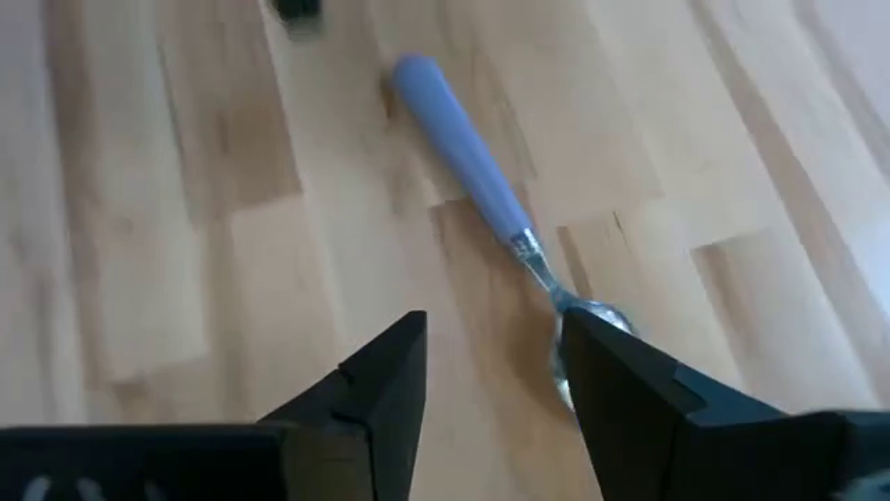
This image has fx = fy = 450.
### Does the lavender handle located at column 419, row 78 lie closer than 6 cm to the tips of the claw? (yes/no)
no

